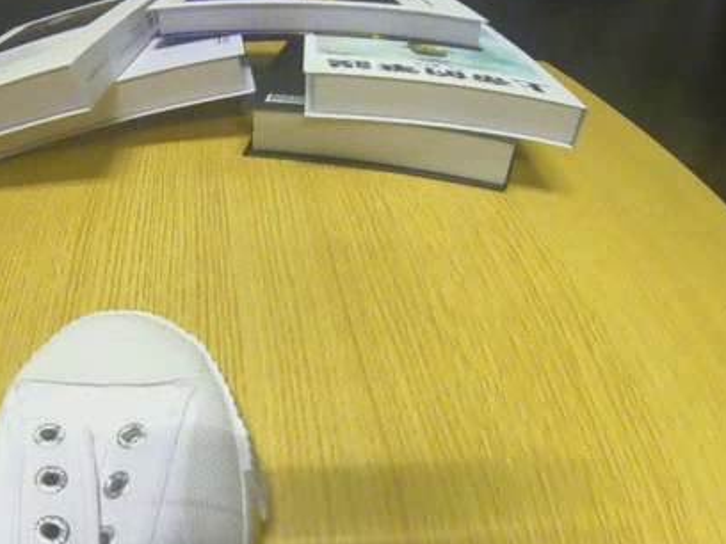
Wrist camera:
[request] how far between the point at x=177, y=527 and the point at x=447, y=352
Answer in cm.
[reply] around 14 cm
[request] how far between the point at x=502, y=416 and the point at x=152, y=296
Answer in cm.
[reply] around 16 cm
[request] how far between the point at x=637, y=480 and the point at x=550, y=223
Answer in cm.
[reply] around 18 cm
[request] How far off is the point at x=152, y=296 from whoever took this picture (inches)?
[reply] around 10 in
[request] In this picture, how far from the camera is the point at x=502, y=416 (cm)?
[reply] around 22 cm
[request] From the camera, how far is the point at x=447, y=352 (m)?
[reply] around 0.24 m
